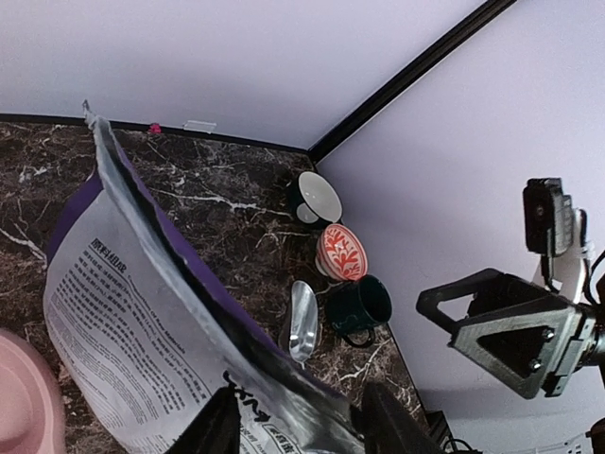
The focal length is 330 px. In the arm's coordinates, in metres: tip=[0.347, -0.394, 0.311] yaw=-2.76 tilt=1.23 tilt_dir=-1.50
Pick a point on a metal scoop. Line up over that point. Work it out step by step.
Metal scoop: pixel (299, 331)
Going straight down, the gripper lands at: (119, 420)
Gap right in the picture ≈ 0.219 m
Gap up in the picture ≈ 0.160 m
Picture right, in the arm's axes = (cos(yaw), sin(yaw)) = (cos(-2.76), sin(-2.76)) = (-0.928, -0.372)
Picture up, in the arm's axes = (-sin(yaw), cos(yaw)) = (0.372, -0.928)
Move = gap right × picture right + gap up × picture up = 0.219 × (-0.928, -0.372) + 0.160 × (0.372, -0.928) = (-0.144, -0.230) m
Target = tip + move = (0.347, -0.394) + (-0.144, -0.230) = (0.203, -0.624) m
Length of the move = √((-0.144)² + (-0.230)²) = 0.271 m
Lined up to begin with (within 0.02 m)? 0.271 ≥ 0.02, so no
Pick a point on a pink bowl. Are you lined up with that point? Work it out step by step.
Pink bowl: pixel (34, 385)
Going straight down, the gripper lands at: (119, 420)
Gap right in the picture ≈ -0.094 m
Gap up in the picture ≈ 0.005 m
Picture right, in the arm's axes = (cos(yaw), sin(yaw)) = (cos(-2.76), sin(-2.76)) = (-0.928, -0.372)
Picture up, in the arm's axes = (-sin(yaw), cos(yaw)) = (0.372, -0.928)
Move = gap right × picture right + gap up × picture up = -0.094 × (-0.928, -0.372) + 0.005 × (0.372, -0.928) = (0.089, 0.030) m
Target = tip + move = (0.347, -0.394) + (0.089, 0.030) = (0.436, -0.364) m
Length of the move = √(0.089² + 0.030²) = 0.094 m
Lined up (within 0.02 m)? 0.094 ≥ 0.02, so no
